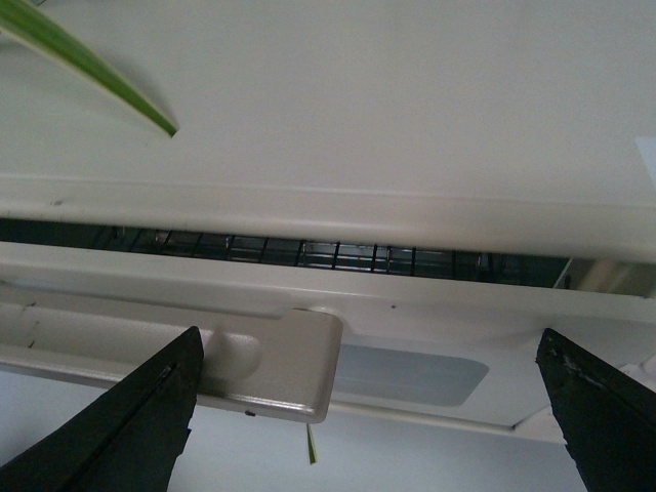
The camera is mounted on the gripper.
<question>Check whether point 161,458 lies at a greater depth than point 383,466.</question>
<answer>Nope.</answer>
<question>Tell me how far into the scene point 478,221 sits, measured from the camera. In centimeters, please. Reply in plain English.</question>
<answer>It's roughly 10.0 centimetres from the lens.</answer>
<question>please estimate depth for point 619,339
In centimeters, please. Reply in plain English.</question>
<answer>10.1 centimetres, roughly.</answer>
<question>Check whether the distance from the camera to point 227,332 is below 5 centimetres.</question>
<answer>Nope.</answer>
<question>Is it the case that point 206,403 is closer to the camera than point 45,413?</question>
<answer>Yep.</answer>
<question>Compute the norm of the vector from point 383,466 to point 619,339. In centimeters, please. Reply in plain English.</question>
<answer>It comes to 18.8 centimetres.</answer>
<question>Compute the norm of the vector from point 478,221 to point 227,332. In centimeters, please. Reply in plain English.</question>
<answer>Best guess: 7.0 centimetres.</answer>
